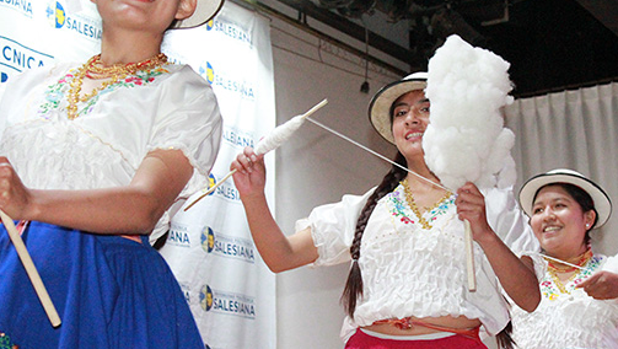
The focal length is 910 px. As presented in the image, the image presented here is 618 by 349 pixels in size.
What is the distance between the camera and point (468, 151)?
7.32 feet

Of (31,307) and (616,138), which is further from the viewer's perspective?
(616,138)

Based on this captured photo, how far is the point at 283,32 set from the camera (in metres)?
5.28

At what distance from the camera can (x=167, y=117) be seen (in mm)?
1766

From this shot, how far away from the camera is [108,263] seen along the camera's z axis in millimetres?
1602

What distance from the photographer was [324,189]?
5.41m

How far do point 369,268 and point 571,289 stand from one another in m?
1.40

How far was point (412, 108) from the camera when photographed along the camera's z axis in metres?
2.77

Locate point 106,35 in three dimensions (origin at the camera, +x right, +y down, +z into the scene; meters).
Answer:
(-0.44, -0.30, 1.98)

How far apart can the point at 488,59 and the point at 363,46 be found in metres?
3.72

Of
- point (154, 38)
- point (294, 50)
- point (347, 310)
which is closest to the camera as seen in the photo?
point (154, 38)

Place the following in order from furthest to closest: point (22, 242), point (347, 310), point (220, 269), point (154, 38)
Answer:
point (220, 269), point (347, 310), point (154, 38), point (22, 242)

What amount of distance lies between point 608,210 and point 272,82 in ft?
6.04

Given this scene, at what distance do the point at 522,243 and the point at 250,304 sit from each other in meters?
2.06

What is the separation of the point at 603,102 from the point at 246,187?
13.4 ft

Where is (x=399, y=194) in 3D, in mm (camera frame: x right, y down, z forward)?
(271, 60, 2710)

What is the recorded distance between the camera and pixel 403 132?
9.01ft

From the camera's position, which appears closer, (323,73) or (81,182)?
(81,182)

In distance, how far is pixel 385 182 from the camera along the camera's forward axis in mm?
2816

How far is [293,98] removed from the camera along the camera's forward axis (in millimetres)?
5313

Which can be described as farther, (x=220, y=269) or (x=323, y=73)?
(x=323, y=73)

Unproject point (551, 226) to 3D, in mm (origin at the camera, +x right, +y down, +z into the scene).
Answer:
(1016, 219, 3810)

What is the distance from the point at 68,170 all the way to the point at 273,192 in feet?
9.82
